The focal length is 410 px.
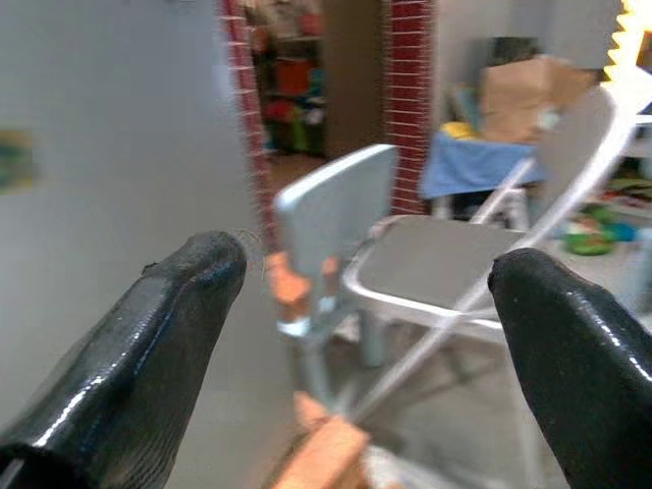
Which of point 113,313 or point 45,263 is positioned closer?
point 113,313

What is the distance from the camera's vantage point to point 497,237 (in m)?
0.903

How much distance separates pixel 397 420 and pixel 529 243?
1.885ft

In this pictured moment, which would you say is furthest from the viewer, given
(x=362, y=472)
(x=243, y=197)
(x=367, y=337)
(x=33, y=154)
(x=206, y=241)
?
(x=367, y=337)

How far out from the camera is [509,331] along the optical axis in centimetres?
9.6

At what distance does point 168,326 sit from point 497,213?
3.331ft

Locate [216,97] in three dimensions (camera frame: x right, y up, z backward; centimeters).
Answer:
(-11.7, 15.2, -43.9)

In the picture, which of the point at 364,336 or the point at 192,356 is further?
the point at 364,336

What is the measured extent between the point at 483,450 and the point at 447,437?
2.97 inches

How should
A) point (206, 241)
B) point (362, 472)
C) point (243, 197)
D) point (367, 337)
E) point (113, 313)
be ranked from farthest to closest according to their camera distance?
point (367, 337) > point (362, 472) > point (243, 197) > point (206, 241) > point (113, 313)

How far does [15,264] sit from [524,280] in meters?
0.353

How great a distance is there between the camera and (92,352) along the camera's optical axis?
0.060m

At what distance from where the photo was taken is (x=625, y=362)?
62 mm

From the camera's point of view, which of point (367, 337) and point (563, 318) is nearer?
point (563, 318)

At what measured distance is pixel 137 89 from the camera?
1.196 feet

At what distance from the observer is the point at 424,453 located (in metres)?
0.880

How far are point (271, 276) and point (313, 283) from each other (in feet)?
0.770

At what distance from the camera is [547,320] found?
7.9 centimetres

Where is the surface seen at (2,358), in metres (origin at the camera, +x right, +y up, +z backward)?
(-0.246, -0.090, -0.312)

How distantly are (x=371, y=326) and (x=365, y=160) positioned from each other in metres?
0.444

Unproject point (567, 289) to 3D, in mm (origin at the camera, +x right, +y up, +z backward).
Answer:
(45, -9, -76)

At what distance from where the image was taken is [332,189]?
2.445 ft

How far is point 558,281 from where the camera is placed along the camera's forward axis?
80mm
